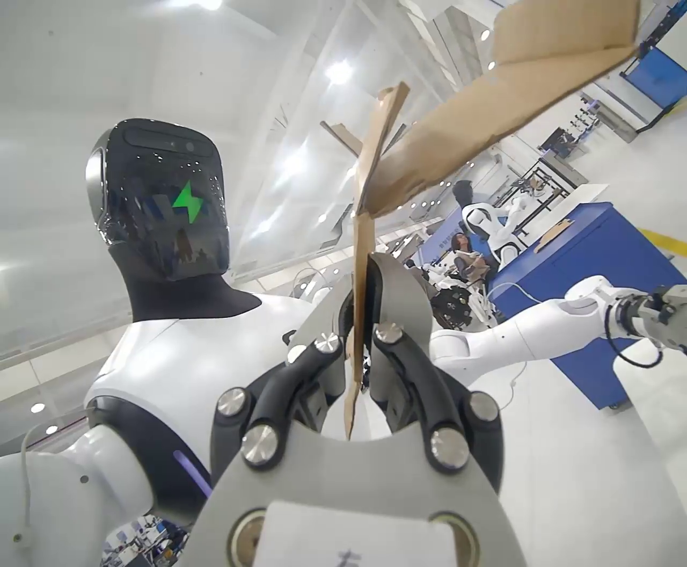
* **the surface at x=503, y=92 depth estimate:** 0.097 meters
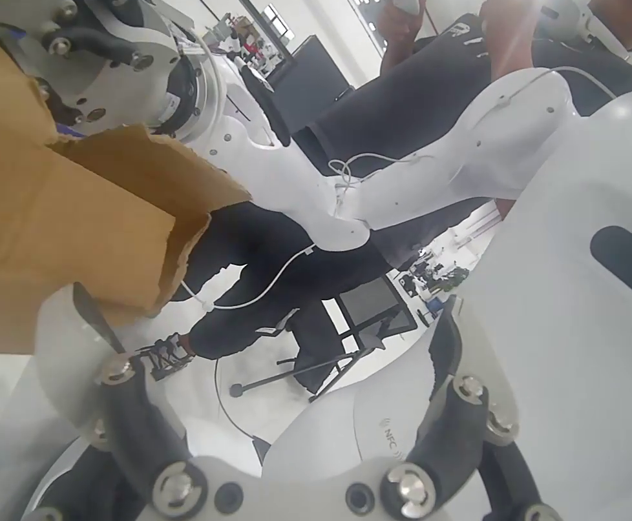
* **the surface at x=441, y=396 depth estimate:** 0.088 meters
